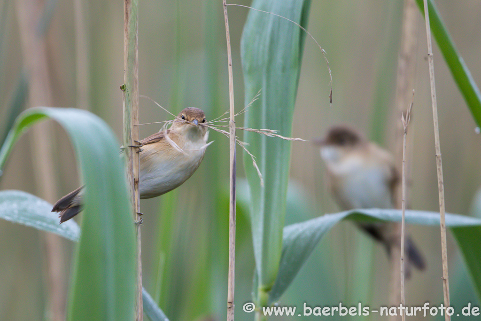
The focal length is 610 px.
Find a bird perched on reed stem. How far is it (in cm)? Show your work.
Location: (159, 160)
Edges: (60, 221), (207, 132)
Span in pixels = √((207 − 60)² + (221 − 132)²) = 172 px
Real span ≈ 10.5 cm
Distance from the camera = focal length × real span / span in pixels = 610 × 10.5 / 172 = 37.2 cm
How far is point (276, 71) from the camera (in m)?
0.347
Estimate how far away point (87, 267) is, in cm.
25.4
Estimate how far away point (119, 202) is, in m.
0.262
